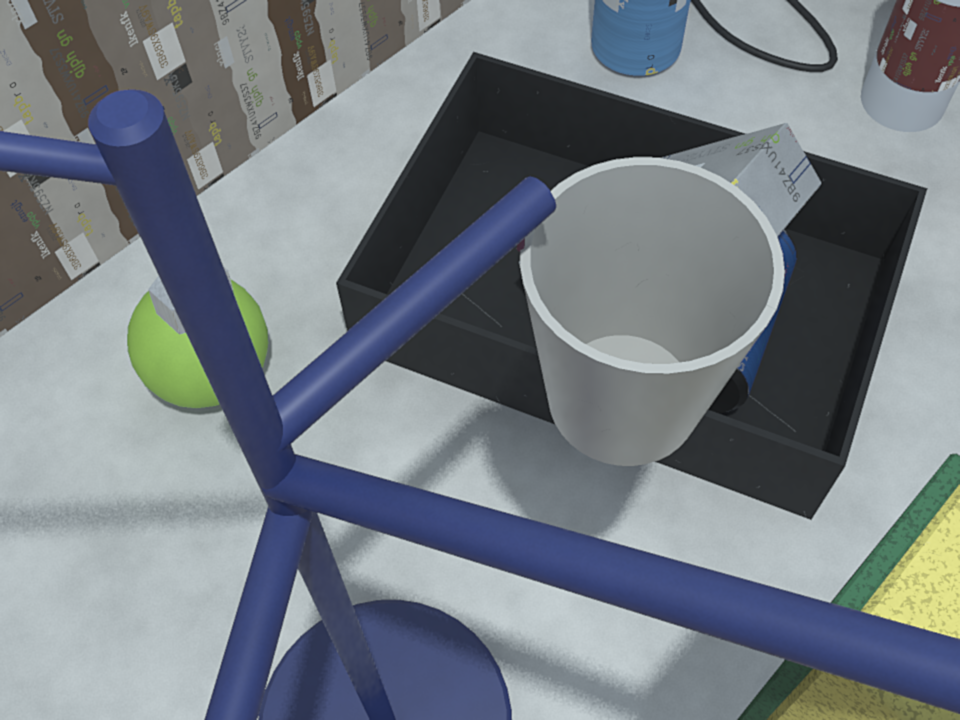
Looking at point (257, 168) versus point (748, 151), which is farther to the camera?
point (257, 168)

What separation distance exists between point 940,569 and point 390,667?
38.8 centimetres

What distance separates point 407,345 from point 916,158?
389 millimetres

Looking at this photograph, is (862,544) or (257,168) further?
(257,168)

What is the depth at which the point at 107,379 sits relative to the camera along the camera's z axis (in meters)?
0.70

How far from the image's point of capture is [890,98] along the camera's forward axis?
776 millimetres

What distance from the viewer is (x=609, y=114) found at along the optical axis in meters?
0.73

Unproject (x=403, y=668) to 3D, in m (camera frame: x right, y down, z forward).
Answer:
(-0.041, 0.165, 0.596)

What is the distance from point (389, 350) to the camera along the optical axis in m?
0.30

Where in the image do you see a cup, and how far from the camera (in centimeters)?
[646, 301], 40.1 centimeters

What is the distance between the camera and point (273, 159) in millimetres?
793

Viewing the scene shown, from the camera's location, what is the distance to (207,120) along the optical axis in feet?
3.62

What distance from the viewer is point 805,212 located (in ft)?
2.39

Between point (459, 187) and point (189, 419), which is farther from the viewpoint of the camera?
point (459, 187)

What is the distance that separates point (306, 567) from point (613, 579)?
0.14 m

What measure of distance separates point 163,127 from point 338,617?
0.26 meters

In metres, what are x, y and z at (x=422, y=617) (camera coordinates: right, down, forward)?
(-0.031, 0.141, 0.610)

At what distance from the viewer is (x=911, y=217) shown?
66.4 centimetres
